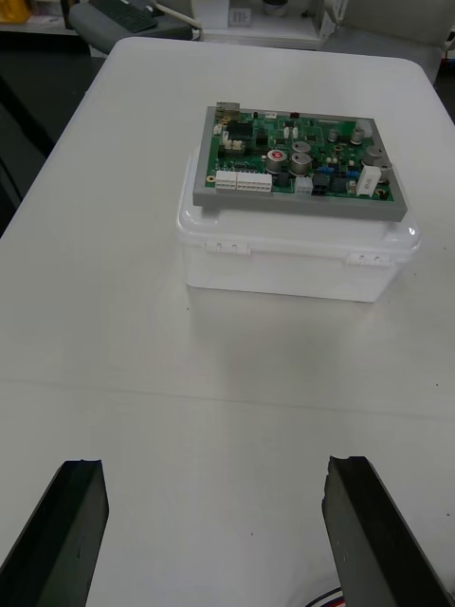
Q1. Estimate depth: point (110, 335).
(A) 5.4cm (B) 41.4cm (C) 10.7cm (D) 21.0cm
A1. B

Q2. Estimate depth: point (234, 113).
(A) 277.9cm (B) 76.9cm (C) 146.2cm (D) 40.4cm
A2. D

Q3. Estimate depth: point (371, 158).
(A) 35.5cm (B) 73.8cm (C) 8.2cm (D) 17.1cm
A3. A

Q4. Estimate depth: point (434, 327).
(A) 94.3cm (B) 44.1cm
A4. B

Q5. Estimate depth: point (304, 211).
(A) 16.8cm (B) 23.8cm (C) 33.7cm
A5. C

